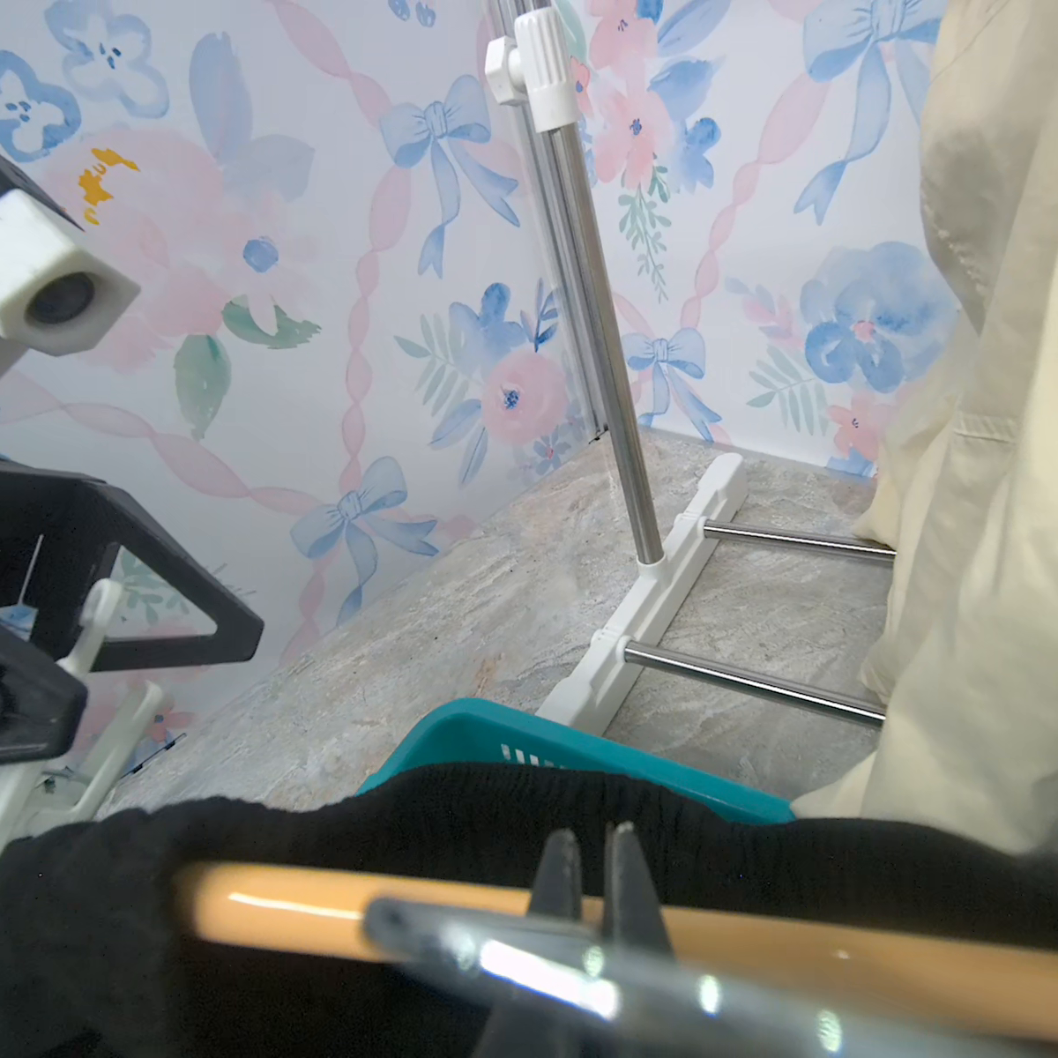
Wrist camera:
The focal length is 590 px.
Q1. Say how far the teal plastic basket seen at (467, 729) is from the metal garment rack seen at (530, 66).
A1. Approximately 358 mm.

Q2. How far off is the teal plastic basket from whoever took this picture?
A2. Approximately 362 mm.

